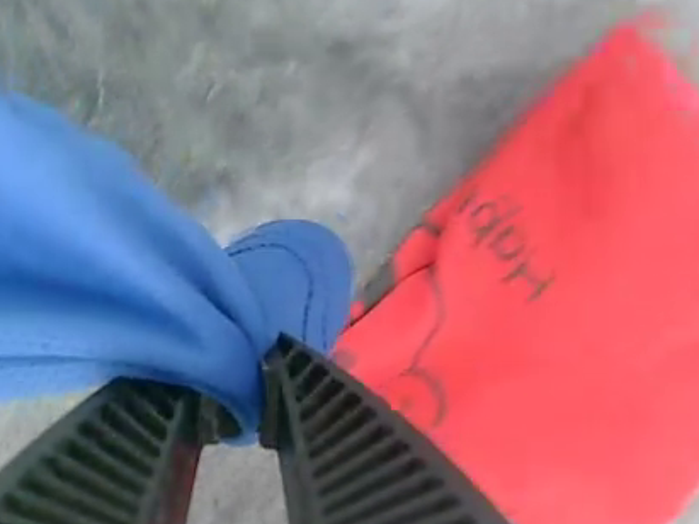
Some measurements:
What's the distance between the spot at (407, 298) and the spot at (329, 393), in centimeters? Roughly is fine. Around 17 cm.
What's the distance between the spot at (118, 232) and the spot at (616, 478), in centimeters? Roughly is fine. Around 24 cm.
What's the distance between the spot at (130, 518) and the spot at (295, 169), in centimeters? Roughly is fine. Around 21 cm.
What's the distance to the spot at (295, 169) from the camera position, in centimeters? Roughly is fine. 29 cm from the camera.
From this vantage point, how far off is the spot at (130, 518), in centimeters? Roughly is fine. It's 9 cm away.
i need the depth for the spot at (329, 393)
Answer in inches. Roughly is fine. Its depth is about 5 in.
